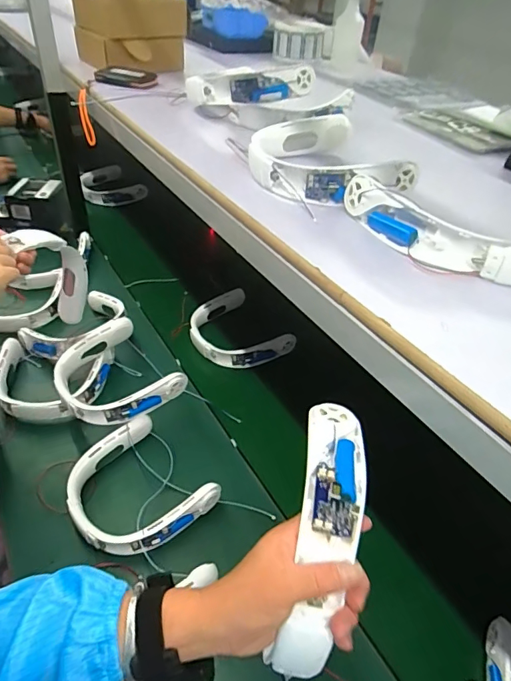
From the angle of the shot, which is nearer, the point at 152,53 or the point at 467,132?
the point at 467,132

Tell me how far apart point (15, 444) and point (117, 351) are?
0.923 feet

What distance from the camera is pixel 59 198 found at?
1309mm

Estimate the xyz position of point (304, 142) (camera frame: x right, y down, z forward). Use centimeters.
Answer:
(7.7, -31.1, 72.2)

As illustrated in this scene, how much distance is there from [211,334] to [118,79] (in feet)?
1.961

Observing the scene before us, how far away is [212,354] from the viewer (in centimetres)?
105.9

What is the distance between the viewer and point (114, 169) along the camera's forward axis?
5.523 feet

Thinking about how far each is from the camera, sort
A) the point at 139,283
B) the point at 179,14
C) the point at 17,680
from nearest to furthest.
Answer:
1. the point at 17,680
2. the point at 179,14
3. the point at 139,283

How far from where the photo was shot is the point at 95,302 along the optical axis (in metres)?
1.108

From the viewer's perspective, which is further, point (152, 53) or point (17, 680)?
point (152, 53)

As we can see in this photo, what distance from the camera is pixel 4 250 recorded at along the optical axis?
0.586 m

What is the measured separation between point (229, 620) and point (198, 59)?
4.654ft

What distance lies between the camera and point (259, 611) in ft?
1.085

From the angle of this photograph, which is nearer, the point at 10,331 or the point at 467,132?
the point at 467,132

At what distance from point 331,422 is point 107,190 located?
4.728 feet

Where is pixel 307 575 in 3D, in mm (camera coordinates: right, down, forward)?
(38, 172, 337)

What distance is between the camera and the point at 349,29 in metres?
1.154

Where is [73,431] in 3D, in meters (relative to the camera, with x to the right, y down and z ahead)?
(-0.347, 0.174, 0.877)

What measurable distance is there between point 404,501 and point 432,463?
10.4cm

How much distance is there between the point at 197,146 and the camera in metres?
0.897

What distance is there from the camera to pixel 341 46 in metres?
1.202

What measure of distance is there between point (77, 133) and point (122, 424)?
4.576 feet

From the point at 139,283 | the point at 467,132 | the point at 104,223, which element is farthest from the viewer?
the point at 104,223
